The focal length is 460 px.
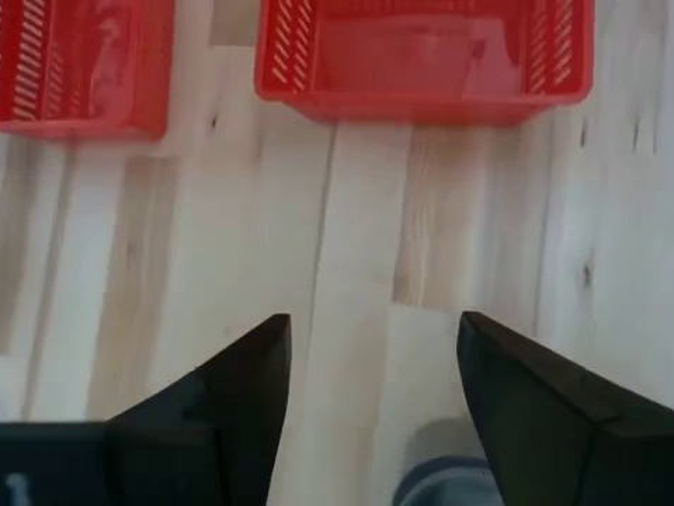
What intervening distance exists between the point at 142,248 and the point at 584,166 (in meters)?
0.268

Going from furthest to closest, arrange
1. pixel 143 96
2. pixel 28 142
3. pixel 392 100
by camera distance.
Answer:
pixel 28 142 → pixel 143 96 → pixel 392 100

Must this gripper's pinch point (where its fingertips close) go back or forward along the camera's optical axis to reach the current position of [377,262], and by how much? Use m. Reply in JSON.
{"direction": "forward", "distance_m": 0.156}

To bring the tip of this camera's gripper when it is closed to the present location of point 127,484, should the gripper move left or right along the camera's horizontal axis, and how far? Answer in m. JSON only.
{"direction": "left", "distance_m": 0.026}

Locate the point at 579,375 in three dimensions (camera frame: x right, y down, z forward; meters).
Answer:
(0.039, 0.020, 0.073)

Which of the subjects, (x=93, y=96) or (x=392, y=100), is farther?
(x=93, y=96)

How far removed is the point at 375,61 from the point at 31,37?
0.227m

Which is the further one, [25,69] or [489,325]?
[25,69]

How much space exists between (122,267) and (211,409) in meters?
0.256

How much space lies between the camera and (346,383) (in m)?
0.261

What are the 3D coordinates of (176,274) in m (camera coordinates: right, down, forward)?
(-0.100, 0.014, 0.281)

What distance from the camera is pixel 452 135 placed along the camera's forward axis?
0.877 feet

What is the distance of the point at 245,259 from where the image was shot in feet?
0.906

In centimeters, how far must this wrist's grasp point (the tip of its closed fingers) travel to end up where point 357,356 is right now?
15.7

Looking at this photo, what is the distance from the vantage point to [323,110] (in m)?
0.250

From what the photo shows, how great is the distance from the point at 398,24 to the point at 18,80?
0.243m

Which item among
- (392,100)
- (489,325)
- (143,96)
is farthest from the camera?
(143,96)

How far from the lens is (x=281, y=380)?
0.093 m

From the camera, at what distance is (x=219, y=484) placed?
61mm

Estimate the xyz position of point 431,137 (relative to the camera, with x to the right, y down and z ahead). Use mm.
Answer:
(56, -68, 269)

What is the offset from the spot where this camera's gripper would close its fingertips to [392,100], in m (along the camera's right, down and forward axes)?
(0.018, -0.093, 0.113)

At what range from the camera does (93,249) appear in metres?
0.291

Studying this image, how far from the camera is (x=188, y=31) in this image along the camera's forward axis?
29.8 centimetres

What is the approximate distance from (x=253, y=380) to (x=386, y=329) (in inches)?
7.62

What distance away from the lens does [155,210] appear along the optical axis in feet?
0.943

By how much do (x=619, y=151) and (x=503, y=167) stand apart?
0.063 metres
